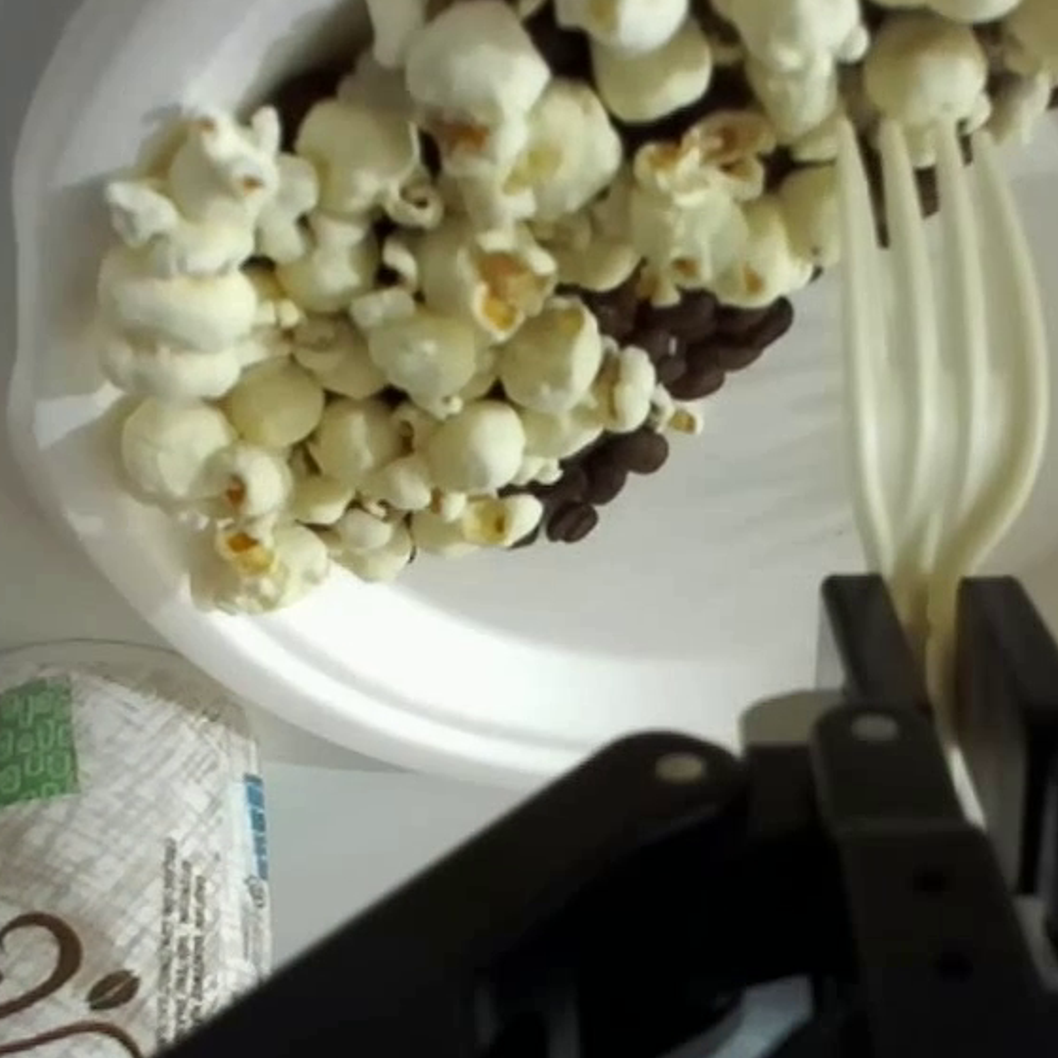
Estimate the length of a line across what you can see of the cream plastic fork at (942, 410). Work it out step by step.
Real size ≈ 2.4 cm
Edges: (849, 418), (1046, 403)
Size in the image = √((1046 − 849)² + (418 − 403)²) = 198 px
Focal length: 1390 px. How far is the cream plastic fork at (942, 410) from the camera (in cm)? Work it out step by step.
Distance = focal length × real size ÷ size in the image = 1390 × 2.4 ÷ 198 = 16.8 cm
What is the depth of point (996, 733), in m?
0.15
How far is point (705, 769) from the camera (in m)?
0.12
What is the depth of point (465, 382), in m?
0.19
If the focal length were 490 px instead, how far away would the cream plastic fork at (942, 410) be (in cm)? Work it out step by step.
Distance = focal length × real size ÷ size in the image = 490 × 2.4 ÷ 198 = 5.9 cm
